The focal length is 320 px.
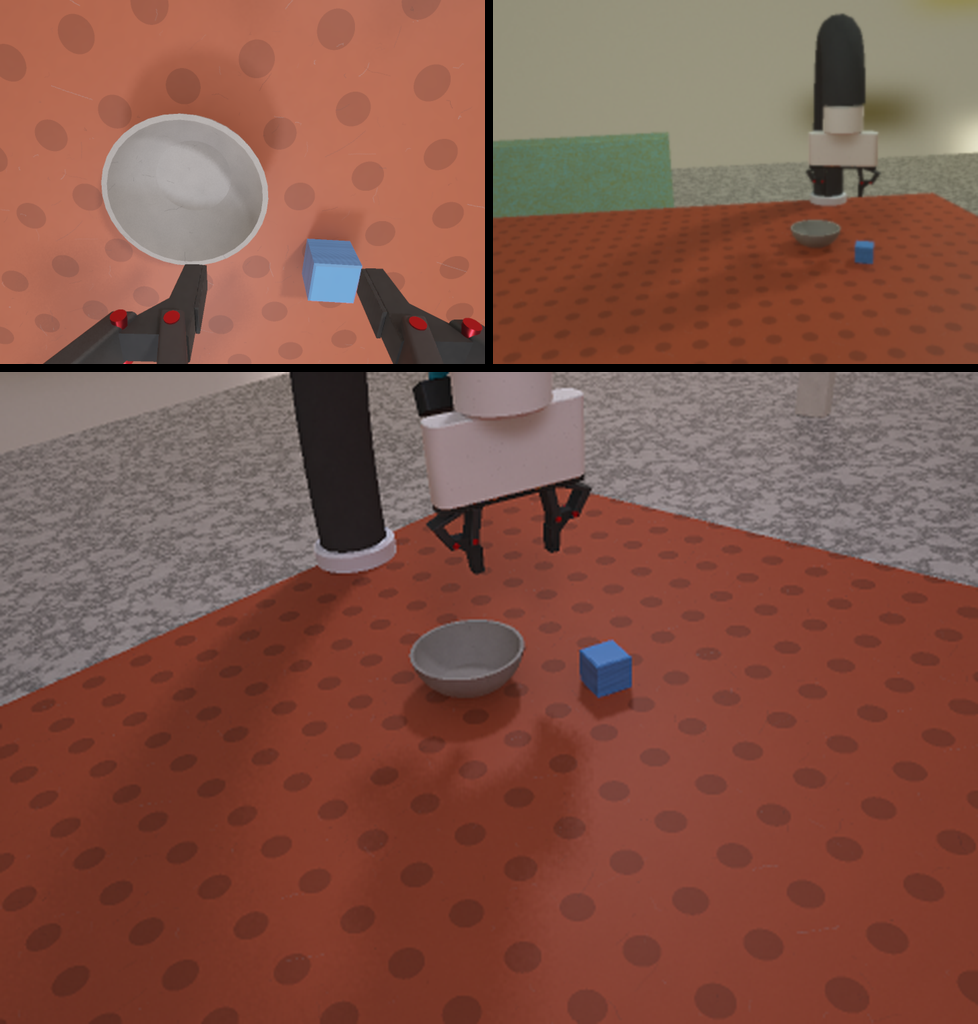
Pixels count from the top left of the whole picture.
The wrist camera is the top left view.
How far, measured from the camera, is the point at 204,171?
0.203 meters

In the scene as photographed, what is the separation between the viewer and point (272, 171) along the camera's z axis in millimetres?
206

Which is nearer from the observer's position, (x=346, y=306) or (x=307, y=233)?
(x=307, y=233)

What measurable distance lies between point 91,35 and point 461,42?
202mm

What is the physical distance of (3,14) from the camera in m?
0.175

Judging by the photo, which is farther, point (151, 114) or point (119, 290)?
point (119, 290)

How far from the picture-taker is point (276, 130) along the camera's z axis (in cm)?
19.6

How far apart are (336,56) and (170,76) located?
0.094 metres

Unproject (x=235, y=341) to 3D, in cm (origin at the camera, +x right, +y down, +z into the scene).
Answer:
(-0.6, 13.2, 26.6)

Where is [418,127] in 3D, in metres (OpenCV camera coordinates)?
(0.106, -0.033, 0.193)

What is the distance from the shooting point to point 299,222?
0.220 m

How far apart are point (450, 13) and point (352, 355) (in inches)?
10.02

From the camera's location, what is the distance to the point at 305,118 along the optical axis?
19.3 centimetres

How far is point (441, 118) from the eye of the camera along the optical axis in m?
0.190

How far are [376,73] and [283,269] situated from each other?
0.144m

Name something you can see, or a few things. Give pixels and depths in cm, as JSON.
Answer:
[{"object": "block", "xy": [331, 271], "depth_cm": 19.9}, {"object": "bowl", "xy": [185, 189], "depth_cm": 20.8}]

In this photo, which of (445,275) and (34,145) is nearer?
(34,145)

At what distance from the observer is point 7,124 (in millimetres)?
199
